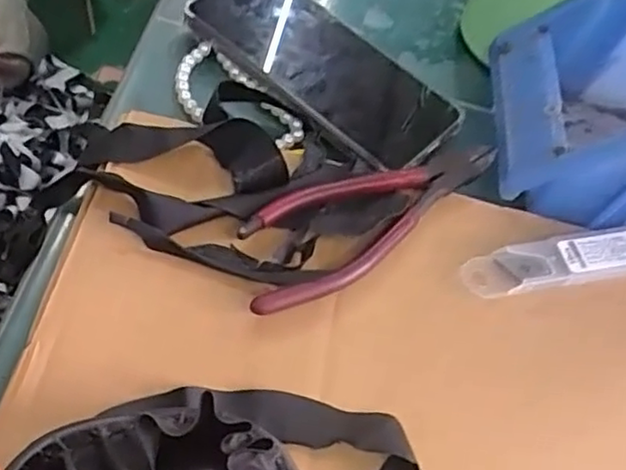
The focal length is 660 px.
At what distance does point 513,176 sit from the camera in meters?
0.376

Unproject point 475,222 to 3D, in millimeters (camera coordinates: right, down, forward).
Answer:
(81, -4, 375)

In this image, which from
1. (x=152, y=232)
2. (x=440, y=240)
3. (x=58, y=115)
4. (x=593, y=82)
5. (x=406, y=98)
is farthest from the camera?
(x=58, y=115)

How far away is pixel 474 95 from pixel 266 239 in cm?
19.2

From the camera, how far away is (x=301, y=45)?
16.35 inches

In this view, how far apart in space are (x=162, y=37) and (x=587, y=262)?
0.268 m

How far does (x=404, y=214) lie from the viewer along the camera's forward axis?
1.132 ft

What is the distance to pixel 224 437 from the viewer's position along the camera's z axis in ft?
0.665

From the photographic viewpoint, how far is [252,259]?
321mm

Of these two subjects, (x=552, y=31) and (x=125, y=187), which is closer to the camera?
(x=125, y=187)

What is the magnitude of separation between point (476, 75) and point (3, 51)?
3.510 ft

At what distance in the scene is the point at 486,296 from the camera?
1.125ft

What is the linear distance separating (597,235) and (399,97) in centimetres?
12.9

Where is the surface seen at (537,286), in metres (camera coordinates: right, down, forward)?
(0.105, 0.027, 0.350)

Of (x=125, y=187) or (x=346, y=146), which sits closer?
(x=125, y=187)

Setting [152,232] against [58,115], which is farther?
[58,115]

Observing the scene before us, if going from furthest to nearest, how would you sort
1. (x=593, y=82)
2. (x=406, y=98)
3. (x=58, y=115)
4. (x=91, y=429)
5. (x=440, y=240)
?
(x=58, y=115), (x=593, y=82), (x=406, y=98), (x=440, y=240), (x=91, y=429)

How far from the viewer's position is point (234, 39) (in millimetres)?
403

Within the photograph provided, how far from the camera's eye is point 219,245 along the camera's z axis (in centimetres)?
32.0

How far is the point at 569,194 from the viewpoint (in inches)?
14.87

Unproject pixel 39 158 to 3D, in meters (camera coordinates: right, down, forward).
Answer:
(-0.504, -0.143, 1.162)

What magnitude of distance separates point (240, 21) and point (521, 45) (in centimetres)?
16.3

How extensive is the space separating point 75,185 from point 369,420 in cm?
18.4
